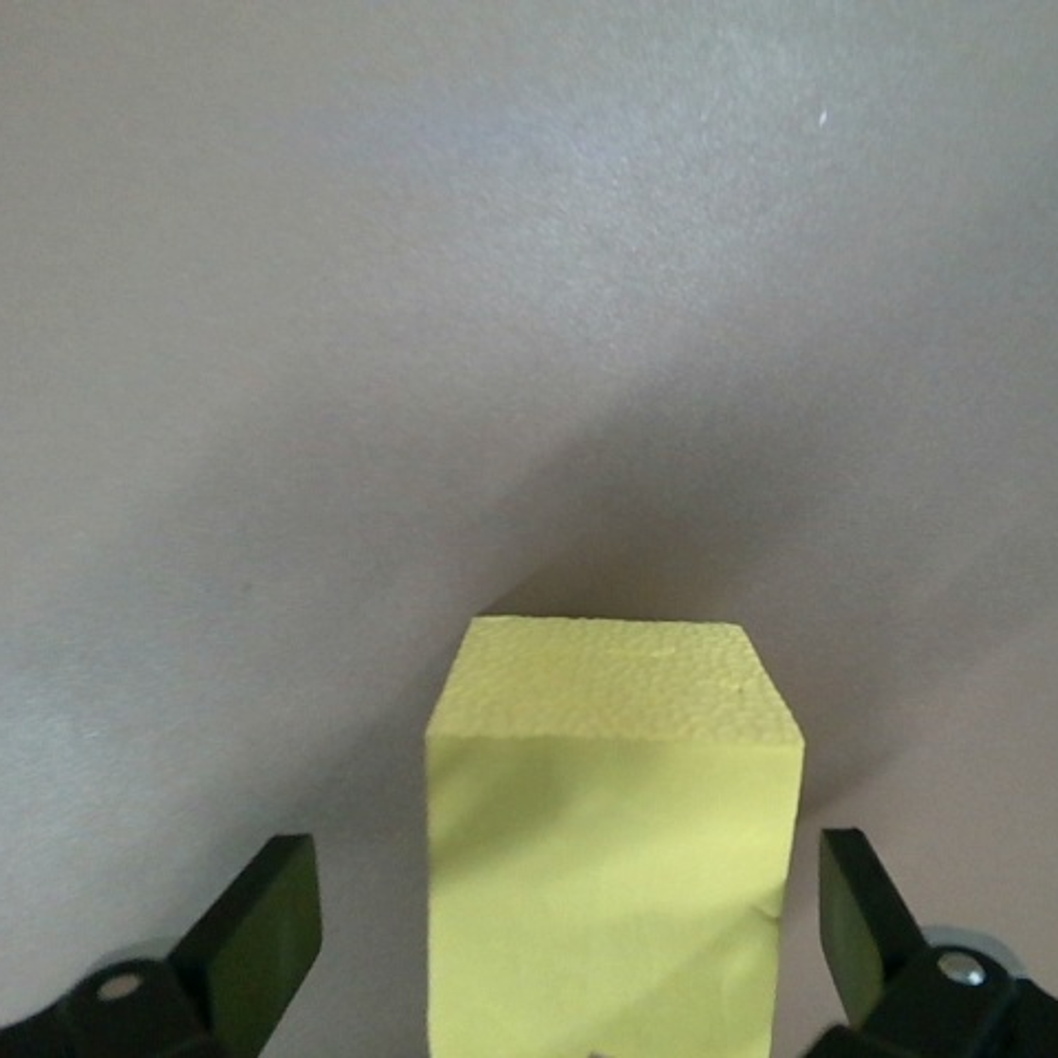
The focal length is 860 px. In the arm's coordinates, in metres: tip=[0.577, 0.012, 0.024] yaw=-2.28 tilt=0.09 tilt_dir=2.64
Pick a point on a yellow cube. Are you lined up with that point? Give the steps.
Yellow cube: pixel (611, 862)
Spot straight below the gripper: (570, 842)
Error right in the image ≈ 0.008 m
Error up in the image ≈ 0.016 m, ignoring height (the point only appears below the landing spot because of the viewpoint)
Image right, in the arm's axes = (cos(yaw), sin(yaw)) = (cos(-2.28), sin(-2.28)) = (-0.651, -0.759)
Image up, in the arm's axes = (-sin(yaw), cos(yaw)) = (0.759, -0.651)
Move = error right × image right + error up × image up = 0.008 × (-0.651, -0.759) + 0.016 × (0.759, -0.651) = (0.007, -0.016) m
Target = tip + move = (0.577, 0.012) + (0.007, -0.016) = (0.584, -0.004) m
Length of the move = √(0.007² + (-0.016)²) = 0.017 m
Lined up (within 0.02 m)? 0.017 < 0.02, so yes
